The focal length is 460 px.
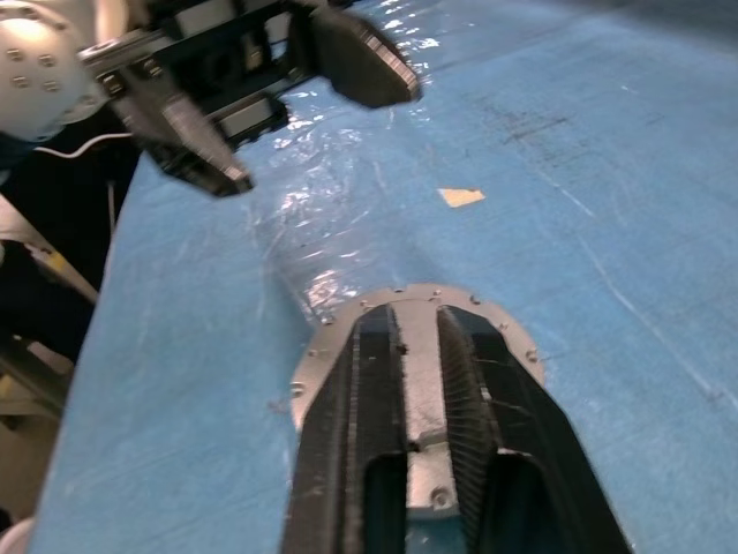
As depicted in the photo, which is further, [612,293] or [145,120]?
[612,293]

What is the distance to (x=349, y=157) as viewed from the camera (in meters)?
0.393

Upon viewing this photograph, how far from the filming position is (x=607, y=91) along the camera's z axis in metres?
0.367

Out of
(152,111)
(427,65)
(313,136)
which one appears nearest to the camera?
(152,111)

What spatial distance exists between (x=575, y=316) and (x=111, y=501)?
0.235 metres

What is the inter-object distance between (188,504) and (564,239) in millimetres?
234

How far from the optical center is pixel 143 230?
0.397m

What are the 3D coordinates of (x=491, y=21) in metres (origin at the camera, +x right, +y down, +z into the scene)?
(0.158, -0.326, 0.565)

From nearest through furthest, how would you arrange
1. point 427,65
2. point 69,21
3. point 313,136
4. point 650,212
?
point 69,21 < point 650,212 < point 313,136 < point 427,65

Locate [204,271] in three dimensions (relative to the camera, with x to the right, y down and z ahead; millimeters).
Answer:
(-115, -6, 324)

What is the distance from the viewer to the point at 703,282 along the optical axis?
0.705ft

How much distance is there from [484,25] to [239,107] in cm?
50.7

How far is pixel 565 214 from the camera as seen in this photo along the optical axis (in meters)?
0.273

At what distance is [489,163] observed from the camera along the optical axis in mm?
334

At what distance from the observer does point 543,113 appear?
1.208ft

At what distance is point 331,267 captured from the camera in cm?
29.2

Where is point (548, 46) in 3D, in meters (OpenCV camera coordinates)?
(0.189, -0.241, 0.465)

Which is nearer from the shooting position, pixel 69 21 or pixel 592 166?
pixel 69 21

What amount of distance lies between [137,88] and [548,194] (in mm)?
242

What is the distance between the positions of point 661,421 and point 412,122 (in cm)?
32.0

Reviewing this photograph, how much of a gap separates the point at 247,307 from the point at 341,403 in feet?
0.740

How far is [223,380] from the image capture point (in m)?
0.244
